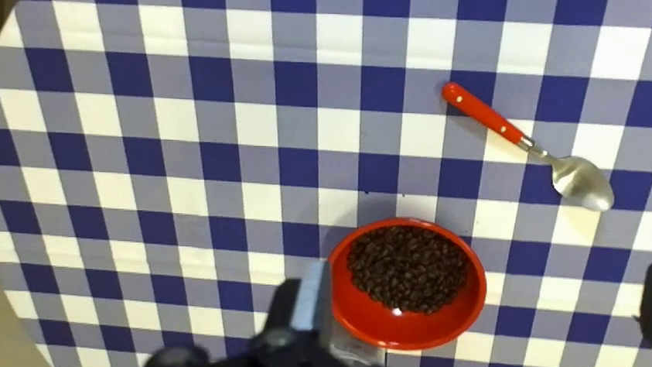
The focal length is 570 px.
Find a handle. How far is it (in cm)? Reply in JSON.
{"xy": [458, 95], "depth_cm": 51.4}
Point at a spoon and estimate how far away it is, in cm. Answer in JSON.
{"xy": [582, 184], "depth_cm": 54.6}
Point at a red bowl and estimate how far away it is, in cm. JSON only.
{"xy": [410, 331], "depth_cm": 62.0}
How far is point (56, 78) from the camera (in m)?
0.562
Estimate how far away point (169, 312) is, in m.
0.699
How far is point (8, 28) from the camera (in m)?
0.539
